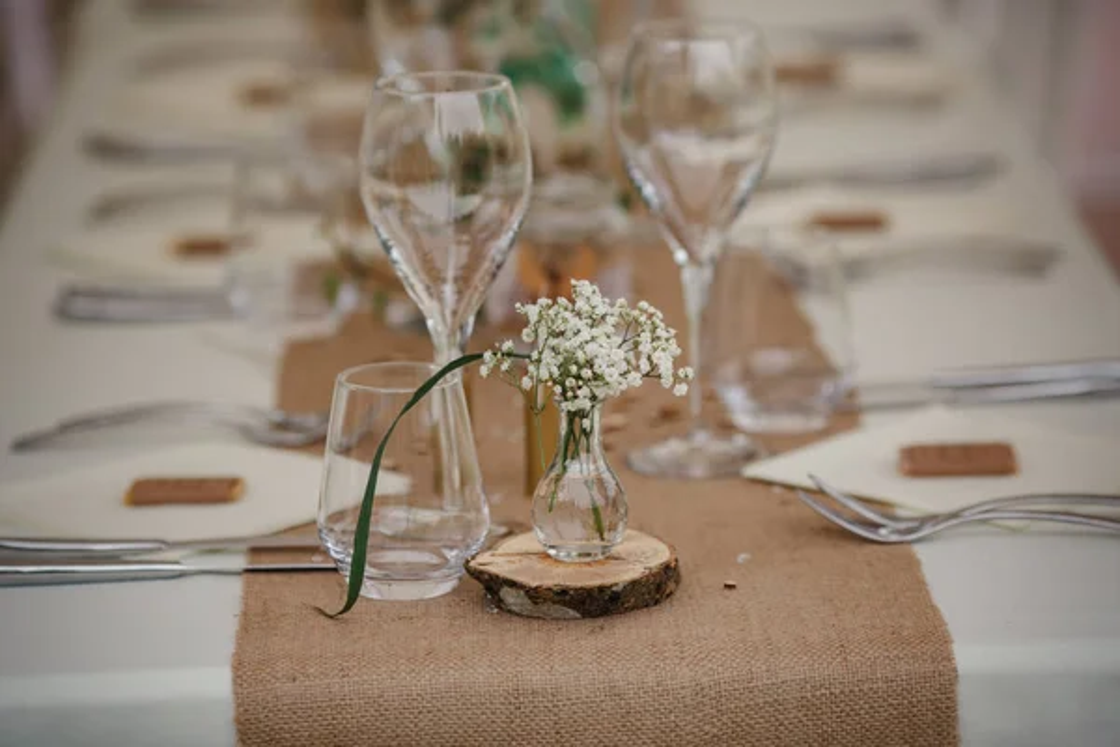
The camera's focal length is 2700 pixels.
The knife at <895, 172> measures 2 cm across.
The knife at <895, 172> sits 200 cm from the camera.
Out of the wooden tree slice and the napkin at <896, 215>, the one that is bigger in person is the napkin.
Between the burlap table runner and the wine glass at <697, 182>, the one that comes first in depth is the burlap table runner.
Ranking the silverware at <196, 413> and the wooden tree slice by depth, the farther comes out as the silverware.
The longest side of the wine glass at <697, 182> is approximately 24 cm.
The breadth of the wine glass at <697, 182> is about 7 cm.
